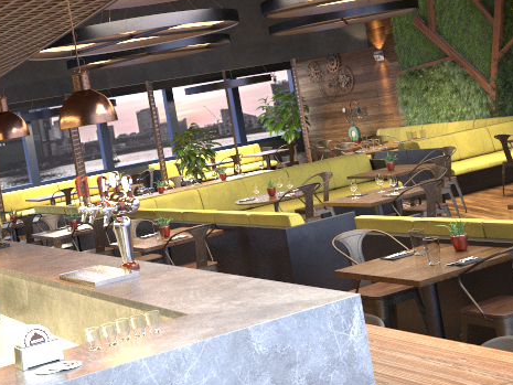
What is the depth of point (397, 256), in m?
6.859
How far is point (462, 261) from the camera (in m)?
6.250
